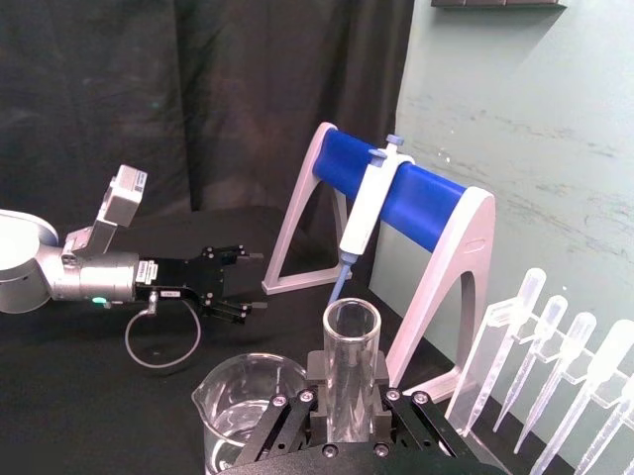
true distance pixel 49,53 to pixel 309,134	19.9 inches
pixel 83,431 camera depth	15.4 inches
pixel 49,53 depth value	24.9 inches
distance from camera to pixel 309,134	35.6 inches
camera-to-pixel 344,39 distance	32.4 inches
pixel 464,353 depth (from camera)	18.6 inches
